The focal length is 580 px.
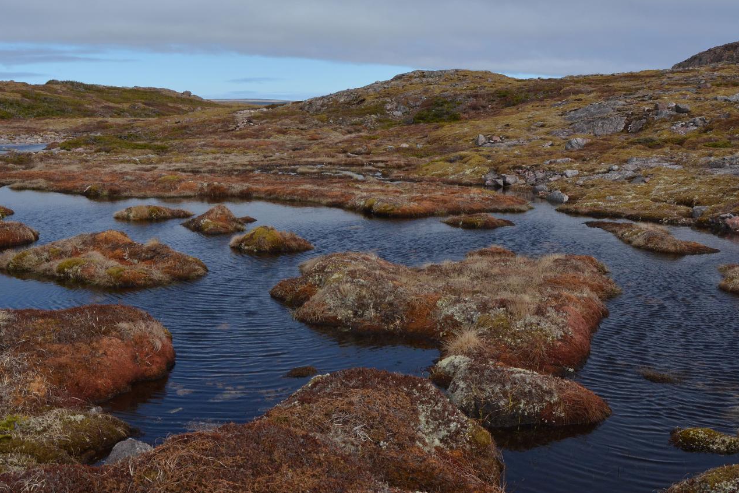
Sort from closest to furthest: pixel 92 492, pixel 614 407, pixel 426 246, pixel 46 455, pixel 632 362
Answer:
1. pixel 92 492
2. pixel 46 455
3. pixel 614 407
4. pixel 632 362
5. pixel 426 246

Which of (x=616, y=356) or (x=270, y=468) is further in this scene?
(x=616, y=356)

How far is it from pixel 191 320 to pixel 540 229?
3956 centimetres

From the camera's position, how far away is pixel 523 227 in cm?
6062

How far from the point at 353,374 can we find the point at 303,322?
12618mm

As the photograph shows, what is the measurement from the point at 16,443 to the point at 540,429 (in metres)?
17.3

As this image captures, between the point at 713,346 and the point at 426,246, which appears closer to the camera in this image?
the point at 713,346

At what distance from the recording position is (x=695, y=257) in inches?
1917

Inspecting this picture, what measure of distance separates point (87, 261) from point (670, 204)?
6144cm

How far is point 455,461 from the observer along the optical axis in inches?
652

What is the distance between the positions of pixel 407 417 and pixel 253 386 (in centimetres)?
891

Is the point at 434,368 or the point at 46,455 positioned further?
the point at 434,368

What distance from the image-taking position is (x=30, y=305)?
31.4 m

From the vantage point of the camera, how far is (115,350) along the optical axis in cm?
2343

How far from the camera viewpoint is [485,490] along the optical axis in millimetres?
13564

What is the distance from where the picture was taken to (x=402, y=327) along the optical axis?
3051cm

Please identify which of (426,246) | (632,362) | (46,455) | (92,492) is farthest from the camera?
(426,246)

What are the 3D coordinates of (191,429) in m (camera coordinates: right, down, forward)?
(-6.31, 6.47, 19.51)

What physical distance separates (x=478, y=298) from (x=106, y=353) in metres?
18.6

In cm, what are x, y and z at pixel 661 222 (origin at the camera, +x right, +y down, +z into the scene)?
(2979, -226, 6402)

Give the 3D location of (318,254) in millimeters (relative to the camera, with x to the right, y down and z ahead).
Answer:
(-4329, 704, 47159)

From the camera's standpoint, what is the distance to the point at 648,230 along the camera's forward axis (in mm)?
54015

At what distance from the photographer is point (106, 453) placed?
17.6 metres
